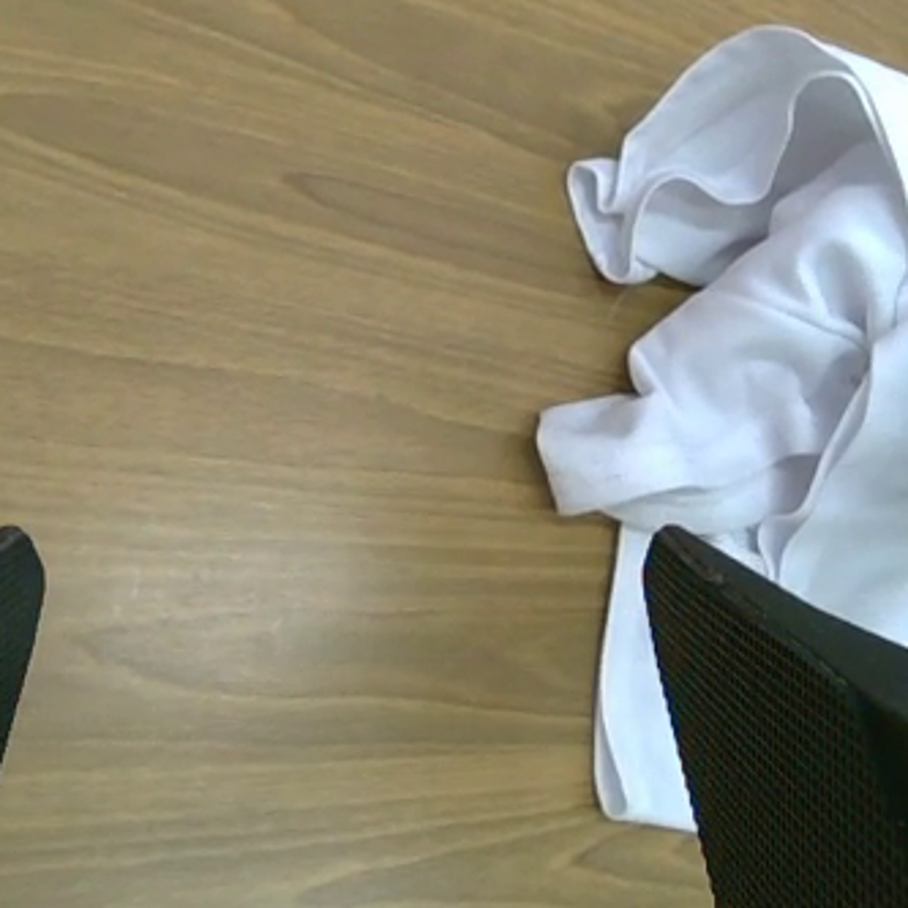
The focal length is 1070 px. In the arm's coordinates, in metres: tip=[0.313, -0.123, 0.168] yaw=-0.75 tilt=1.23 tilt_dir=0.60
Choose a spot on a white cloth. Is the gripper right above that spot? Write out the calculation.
White cloth: pixel (873, 358)
Where the gripper would land: (49, 638)
Offset right in the picture ≈ 0.237 m
Offset up in the picture ≈ 0.094 m
Picture right, in the arm's axes = (cos(yaw), sin(yaw)) = (cos(-0.75), sin(-0.75)) = (0.732, -0.682)
Picture up, in the arm's axes = (-sin(yaw), cos(yaw)) = (0.682, 0.732)
Move = offset right · picture right + offset up · picture up = 0.237 · (0.732, -0.682) + 0.094 · (0.682, 0.732) = (0.238, -0.093) m
Goal = tip + move = (0.313, -0.123) + (0.238, -0.093) = (0.551, -0.216) m
Distance to move = √(0.238² + (-0.093)²) = 0.256 m
Lined up (within 0.02 m)? 0.256 ≥ 0.02, so no
